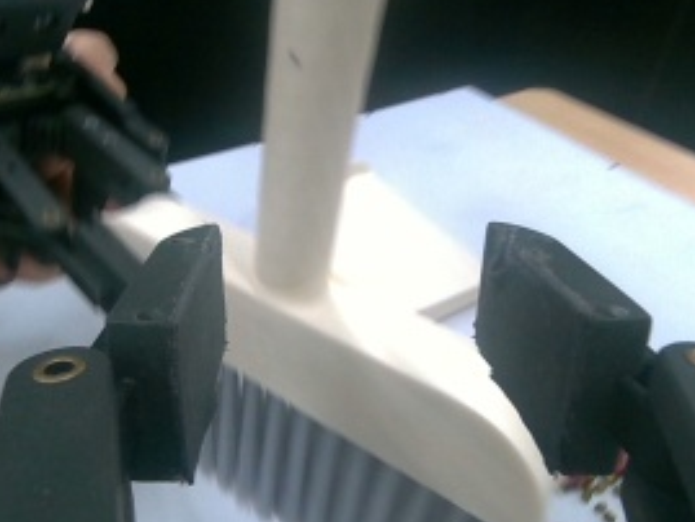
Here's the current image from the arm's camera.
Q: How far from the camera would you say the point at (629, 267) is?
a) 49 in b) 15 in c) 27 in
A: b
Q: How far from the camera would you say the point at (600, 425) is?
a) 6 in b) 3 in
A: b
Q: How far from the camera would you say the point at (487, 169) is?
a) 69 in b) 10 in c) 36 in d) 19 in
A: d
Q: How far from the camera would you say the point at (569, 342) is?
a) 3 in b) 1 in
A: a
Q: How far from the camera would you say the point at (153, 518) is?
a) 18 in b) 10 in c) 35 in
A: b
